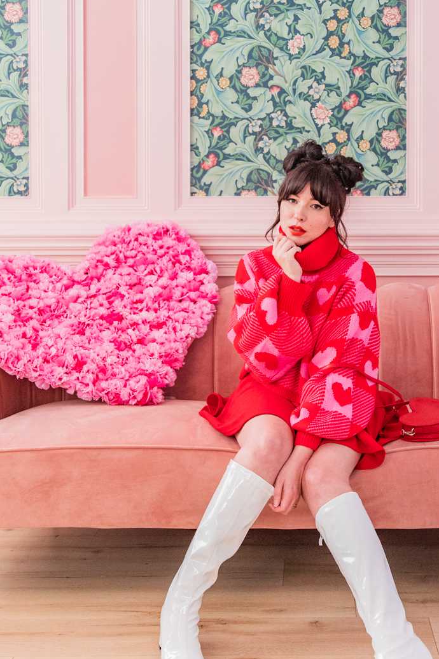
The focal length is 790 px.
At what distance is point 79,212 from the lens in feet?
9.35

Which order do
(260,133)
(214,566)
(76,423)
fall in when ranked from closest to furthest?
(214,566)
(76,423)
(260,133)

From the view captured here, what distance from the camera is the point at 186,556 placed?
6.38 feet

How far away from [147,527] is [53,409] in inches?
17.8

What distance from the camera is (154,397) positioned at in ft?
7.94

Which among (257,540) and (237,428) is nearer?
(237,428)

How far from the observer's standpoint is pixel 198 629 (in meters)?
1.95

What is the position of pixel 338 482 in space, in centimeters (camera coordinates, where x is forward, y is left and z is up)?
(181, -27, -34)

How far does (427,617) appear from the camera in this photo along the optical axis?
200cm

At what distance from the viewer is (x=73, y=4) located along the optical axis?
276 cm

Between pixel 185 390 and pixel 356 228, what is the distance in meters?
0.83

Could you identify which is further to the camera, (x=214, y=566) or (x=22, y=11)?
(x=22, y=11)

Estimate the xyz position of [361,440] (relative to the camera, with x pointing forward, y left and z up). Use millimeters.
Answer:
(1969, -354, -272)

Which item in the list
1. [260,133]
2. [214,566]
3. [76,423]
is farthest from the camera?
[260,133]

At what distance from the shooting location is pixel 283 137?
274cm

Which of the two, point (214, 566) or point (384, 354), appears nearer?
point (214, 566)

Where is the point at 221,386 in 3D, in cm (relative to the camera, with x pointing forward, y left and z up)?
(259, -1, -18)

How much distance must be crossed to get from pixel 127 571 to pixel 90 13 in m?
1.87

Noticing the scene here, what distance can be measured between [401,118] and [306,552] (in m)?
1.49

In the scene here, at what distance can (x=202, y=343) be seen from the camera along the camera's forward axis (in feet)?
8.44

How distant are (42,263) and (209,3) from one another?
108 cm

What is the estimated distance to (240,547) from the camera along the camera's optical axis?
2.47 m

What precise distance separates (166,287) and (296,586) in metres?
0.97
